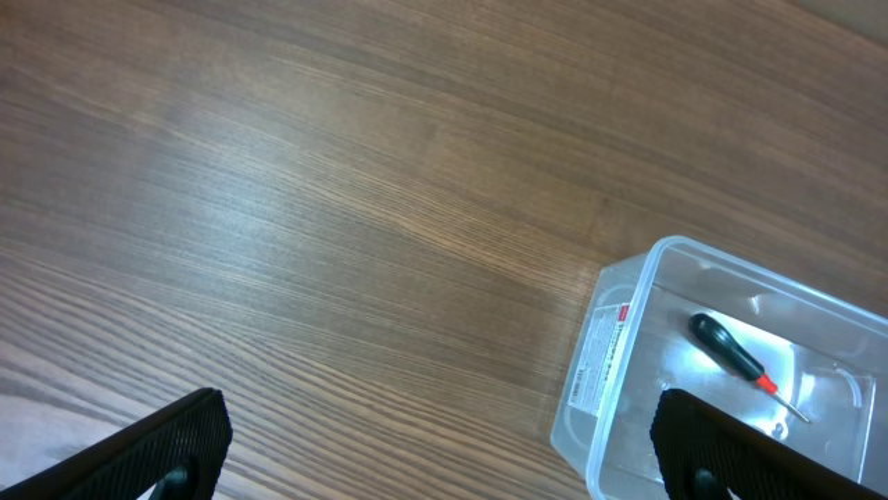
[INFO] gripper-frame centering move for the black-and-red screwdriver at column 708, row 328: 0.226 m to the right, 0.156 m down.
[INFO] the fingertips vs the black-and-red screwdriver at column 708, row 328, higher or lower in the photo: Lower.
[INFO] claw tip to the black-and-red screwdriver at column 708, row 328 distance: 0.369 m.
